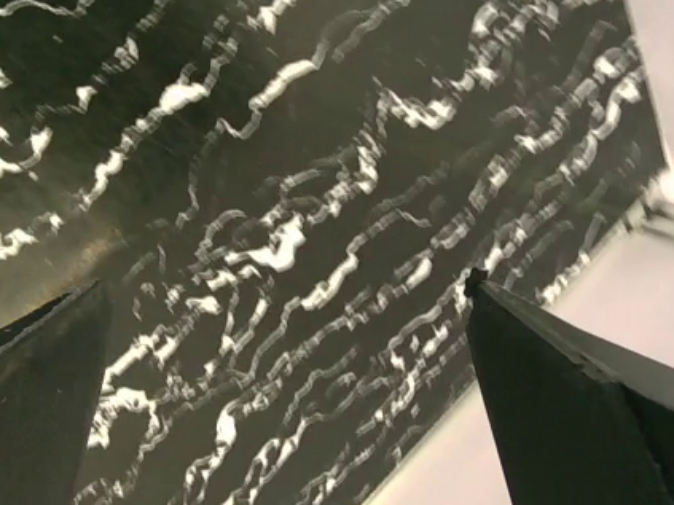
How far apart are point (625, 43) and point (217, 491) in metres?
0.498

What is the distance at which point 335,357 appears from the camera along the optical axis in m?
0.486

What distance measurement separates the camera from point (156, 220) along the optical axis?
36.7 centimetres

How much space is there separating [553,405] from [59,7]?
0.982 ft

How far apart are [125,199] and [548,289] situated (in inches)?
16.30

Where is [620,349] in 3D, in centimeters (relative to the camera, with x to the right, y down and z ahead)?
(4.4, 1.5, 10.1)

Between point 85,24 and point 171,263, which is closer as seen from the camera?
point 85,24

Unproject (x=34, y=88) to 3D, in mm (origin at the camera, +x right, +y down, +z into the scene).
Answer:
(-155, -84, 304)

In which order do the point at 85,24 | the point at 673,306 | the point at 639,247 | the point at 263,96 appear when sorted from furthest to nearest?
the point at 639,247 → the point at 673,306 → the point at 263,96 → the point at 85,24

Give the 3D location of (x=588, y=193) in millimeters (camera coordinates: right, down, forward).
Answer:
(231, -55, 587)

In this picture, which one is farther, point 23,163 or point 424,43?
point 424,43

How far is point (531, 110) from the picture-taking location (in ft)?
1.668

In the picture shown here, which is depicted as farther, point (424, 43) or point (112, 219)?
point (424, 43)

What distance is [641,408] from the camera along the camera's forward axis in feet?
0.261

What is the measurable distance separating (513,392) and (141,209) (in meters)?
0.284

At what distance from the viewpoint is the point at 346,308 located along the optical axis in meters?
0.475

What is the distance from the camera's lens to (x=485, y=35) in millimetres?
454

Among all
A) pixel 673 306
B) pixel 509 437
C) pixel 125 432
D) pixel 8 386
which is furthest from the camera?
pixel 673 306

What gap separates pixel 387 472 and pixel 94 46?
1.423 feet

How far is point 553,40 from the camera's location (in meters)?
0.494

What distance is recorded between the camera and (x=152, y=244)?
1.218 ft

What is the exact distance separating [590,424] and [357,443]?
46.4 cm

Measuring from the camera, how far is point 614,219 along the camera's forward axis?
24.60 inches
